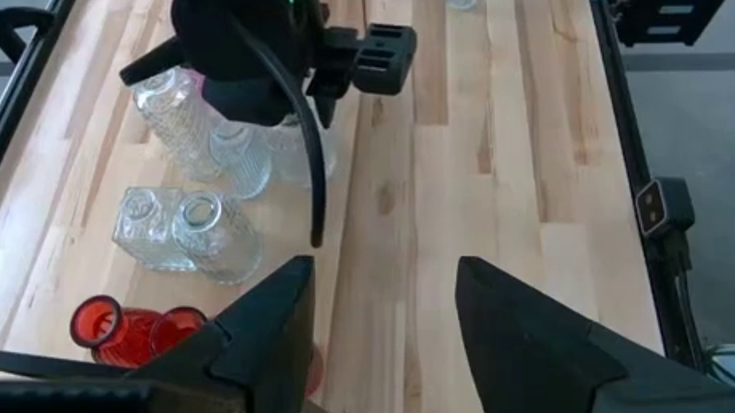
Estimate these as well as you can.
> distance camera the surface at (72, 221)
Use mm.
567 mm
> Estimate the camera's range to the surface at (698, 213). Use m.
1.435 m
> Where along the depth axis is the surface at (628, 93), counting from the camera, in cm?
60.0 cm
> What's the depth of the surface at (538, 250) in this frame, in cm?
51.9 cm
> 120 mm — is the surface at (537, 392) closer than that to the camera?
Yes
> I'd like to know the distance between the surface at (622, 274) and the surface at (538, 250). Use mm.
78 mm
